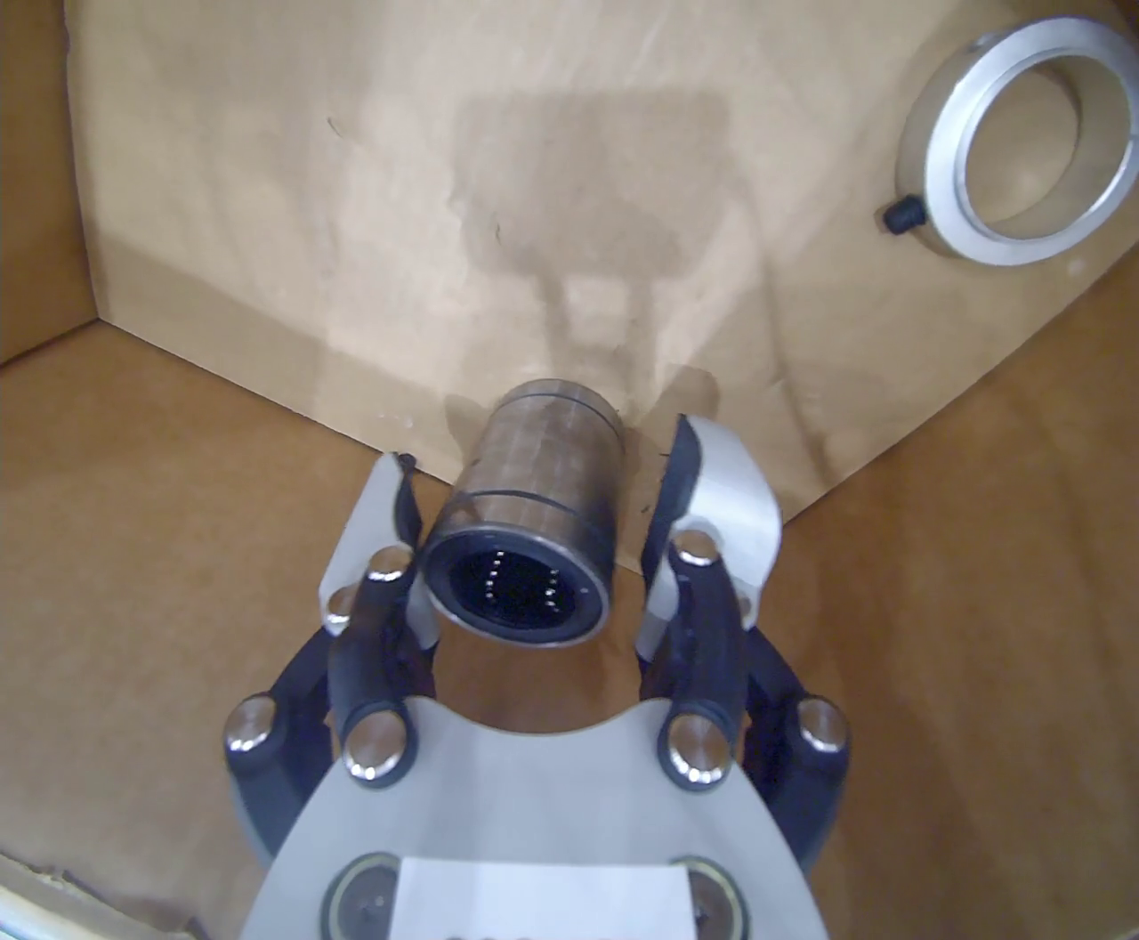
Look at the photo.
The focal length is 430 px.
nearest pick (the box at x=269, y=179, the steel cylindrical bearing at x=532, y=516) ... the steel cylindrical bearing
